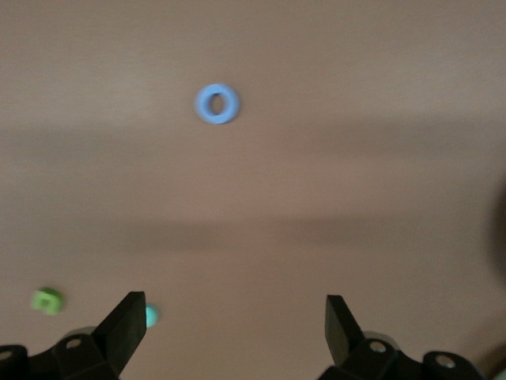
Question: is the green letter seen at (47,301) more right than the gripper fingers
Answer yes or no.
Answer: no

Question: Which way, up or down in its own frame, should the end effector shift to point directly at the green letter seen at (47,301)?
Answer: down

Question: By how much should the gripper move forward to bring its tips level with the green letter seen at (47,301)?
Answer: 0.147 m

